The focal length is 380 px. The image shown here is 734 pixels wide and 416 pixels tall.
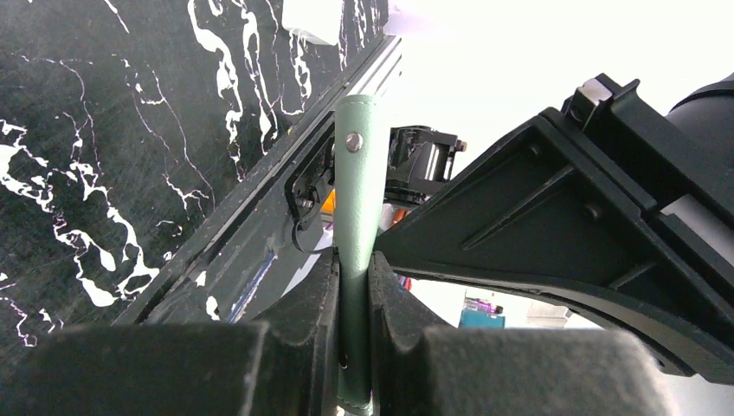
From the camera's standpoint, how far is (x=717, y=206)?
10.7cm

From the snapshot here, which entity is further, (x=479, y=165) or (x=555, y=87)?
(x=555, y=87)

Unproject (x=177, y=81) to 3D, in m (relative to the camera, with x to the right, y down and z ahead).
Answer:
(-0.111, -0.079, 0.226)

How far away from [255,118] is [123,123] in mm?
120

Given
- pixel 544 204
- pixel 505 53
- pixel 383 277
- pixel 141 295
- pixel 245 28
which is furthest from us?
pixel 505 53

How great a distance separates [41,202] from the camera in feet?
0.55

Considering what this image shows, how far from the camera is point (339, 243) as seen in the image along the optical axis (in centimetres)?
12.3

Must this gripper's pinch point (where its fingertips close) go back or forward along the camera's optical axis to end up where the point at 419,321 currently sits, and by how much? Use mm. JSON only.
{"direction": "back", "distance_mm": 71}

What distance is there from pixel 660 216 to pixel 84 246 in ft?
0.81

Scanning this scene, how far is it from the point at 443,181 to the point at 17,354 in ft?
1.13

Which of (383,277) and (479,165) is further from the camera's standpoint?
(479,165)

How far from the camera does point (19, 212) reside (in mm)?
161

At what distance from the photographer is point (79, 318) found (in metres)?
0.20

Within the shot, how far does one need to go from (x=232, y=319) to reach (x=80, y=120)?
0.20 meters

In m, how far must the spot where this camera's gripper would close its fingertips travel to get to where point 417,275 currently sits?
0.03

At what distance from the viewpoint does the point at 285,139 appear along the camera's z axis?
357 millimetres

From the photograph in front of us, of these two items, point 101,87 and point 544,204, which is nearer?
point 544,204

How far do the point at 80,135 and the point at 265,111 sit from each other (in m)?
0.16

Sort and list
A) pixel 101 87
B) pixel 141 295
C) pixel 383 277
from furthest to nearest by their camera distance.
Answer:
1. pixel 141 295
2. pixel 101 87
3. pixel 383 277

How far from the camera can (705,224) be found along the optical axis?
10.9cm

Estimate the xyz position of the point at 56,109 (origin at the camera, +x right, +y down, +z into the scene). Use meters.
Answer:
(-0.137, -0.046, 0.167)

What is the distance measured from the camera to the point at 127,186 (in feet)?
0.68

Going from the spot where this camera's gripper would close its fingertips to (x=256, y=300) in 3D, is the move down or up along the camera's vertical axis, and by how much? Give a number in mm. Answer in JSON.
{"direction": "down", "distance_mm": 68}

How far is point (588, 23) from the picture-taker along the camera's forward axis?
1.676ft

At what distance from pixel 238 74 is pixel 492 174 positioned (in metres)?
0.21

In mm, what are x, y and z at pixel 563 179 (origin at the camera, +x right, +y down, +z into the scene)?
(72, -11, 131)

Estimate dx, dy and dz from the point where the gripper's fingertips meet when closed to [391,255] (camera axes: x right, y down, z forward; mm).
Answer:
(15, 0, 2)
